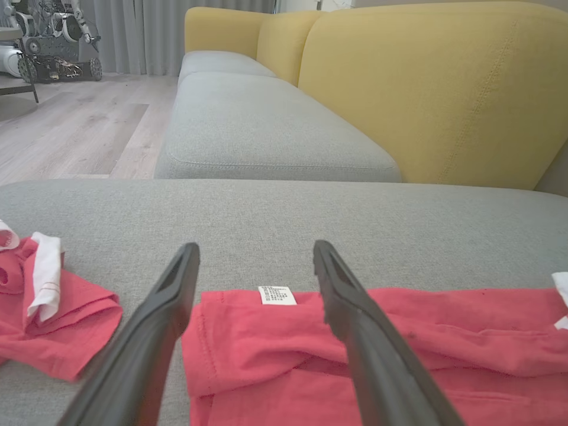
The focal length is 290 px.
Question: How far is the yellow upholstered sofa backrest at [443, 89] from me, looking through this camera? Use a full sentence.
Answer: The yellow upholstered sofa backrest at [443, 89] has a depth from the camera of 65.0cm.

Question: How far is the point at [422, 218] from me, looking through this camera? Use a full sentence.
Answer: The point at [422, 218] has a depth from the camera of 38.3cm.

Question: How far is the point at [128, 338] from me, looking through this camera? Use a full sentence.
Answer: The point at [128, 338] has a depth from the camera of 6.3cm.

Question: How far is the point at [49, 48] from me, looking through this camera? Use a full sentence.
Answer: The point at [49, 48] has a depth from the camera of 236.0cm.

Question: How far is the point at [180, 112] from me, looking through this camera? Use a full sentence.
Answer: The point at [180, 112] has a depth from the camera of 79.6cm.

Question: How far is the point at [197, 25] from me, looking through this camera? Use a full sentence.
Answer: The point at [197, 25] has a depth from the camera of 240.8cm.

